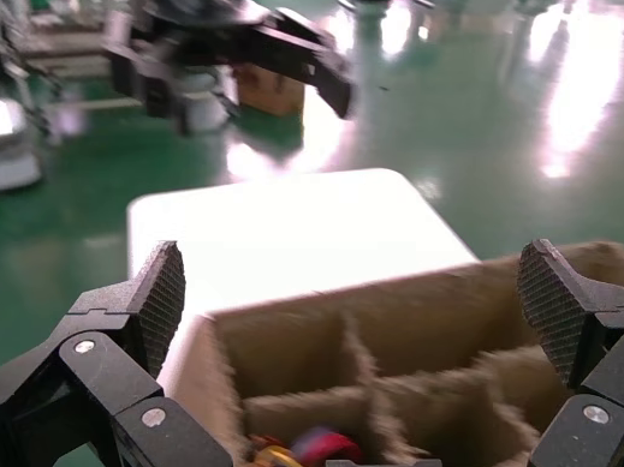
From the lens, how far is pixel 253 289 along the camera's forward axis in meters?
0.818

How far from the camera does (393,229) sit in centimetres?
95.3

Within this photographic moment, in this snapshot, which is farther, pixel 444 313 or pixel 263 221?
pixel 263 221

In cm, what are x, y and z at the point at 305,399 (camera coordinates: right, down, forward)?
(-0.4, 11.4, 36.0)

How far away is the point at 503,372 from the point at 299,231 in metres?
0.579

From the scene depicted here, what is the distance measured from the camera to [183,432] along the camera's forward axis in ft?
0.257

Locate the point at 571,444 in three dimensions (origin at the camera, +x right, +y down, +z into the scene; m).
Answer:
(0.037, 0.030, 0.074)

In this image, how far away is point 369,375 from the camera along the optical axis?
1.234 ft

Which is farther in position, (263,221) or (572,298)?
(263,221)

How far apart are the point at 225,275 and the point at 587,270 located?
0.529 meters

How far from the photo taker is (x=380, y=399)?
0.365m

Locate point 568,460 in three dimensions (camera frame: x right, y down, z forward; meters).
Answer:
(0.035, 0.031, 0.071)

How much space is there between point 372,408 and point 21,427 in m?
0.305

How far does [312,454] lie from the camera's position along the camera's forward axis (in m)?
0.337

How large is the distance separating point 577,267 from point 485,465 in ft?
0.701

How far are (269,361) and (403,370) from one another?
138mm

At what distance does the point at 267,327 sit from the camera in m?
0.420

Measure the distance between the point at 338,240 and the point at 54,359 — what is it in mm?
832

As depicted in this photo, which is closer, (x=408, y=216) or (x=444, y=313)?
(x=444, y=313)

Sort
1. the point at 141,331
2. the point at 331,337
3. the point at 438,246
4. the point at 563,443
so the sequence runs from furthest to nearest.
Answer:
the point at 438,246 > the point at 331,337 > the point at 141,331 > the point at 563,443

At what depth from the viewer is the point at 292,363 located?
0.445 metres

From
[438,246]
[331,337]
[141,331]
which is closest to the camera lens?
[141,331]

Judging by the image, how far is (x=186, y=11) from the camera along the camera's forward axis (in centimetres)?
35.5
